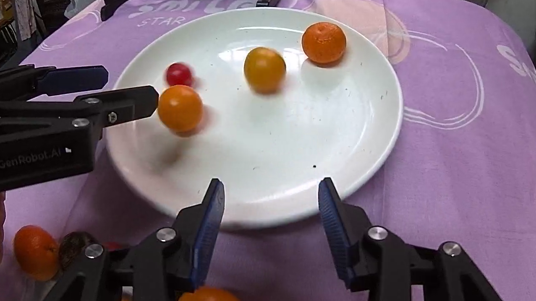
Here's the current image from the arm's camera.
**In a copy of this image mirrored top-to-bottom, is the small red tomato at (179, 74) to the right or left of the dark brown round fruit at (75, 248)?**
right

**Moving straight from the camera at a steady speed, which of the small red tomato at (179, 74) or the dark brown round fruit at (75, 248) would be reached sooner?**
the dark brown round fruit

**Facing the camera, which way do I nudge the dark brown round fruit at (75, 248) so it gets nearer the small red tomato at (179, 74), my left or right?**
left

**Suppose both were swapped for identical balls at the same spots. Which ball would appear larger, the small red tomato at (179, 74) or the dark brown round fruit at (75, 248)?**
the dark brown round fruit

